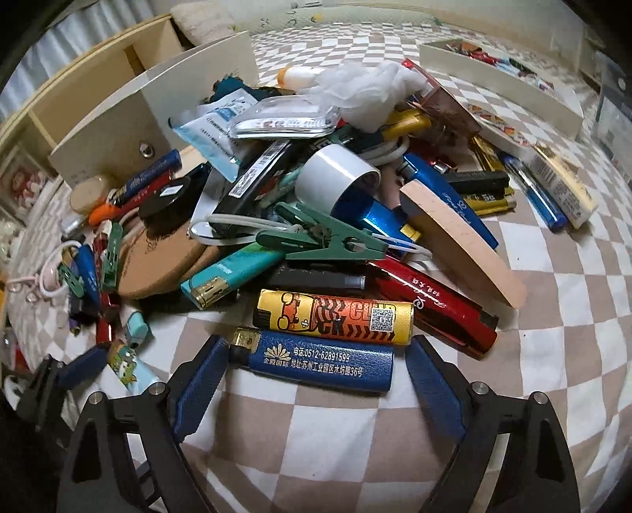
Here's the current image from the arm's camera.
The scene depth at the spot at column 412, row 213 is thirteen centimetres.
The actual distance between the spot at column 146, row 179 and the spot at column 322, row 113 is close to seventeen centimetres.
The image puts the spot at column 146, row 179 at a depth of eighteen centimetres.
